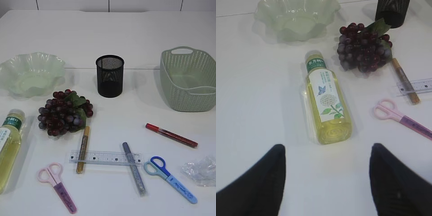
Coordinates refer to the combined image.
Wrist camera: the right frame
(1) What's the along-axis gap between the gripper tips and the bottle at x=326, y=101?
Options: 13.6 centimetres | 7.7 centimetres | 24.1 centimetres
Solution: 24.1 centimetres
